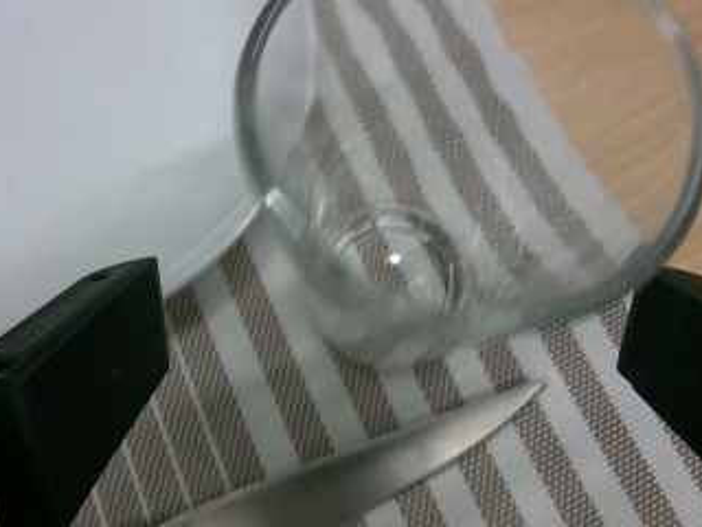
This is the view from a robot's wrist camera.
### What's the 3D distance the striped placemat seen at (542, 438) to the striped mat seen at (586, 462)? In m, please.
0.016 m

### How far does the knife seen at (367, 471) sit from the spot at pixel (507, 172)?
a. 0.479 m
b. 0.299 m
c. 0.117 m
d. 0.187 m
c.

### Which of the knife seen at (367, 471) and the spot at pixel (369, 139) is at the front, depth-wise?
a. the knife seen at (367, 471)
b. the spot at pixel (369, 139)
a.

